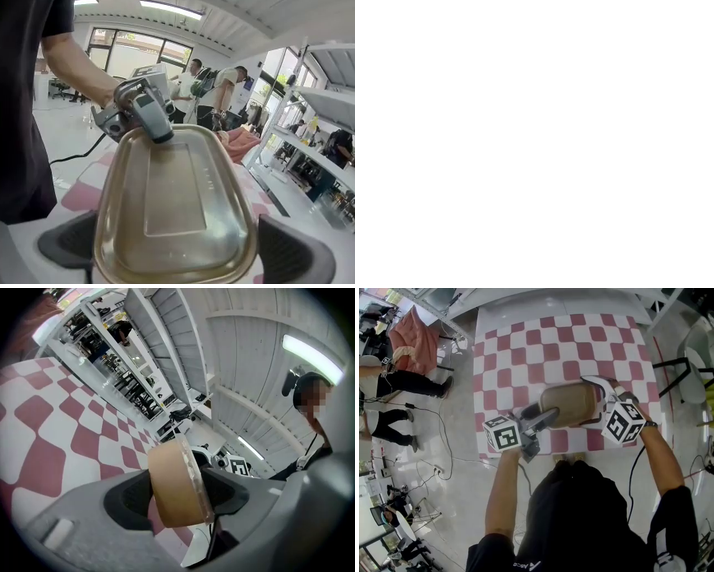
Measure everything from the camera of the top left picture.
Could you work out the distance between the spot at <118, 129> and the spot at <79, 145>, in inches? about 79.2in
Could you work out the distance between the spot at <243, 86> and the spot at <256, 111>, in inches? about 43.4in
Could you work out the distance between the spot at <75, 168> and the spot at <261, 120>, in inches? about 231.3in
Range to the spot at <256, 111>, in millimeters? about 4354mm
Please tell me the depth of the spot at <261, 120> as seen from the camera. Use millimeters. about 4545mm
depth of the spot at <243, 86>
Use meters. about 4.153m
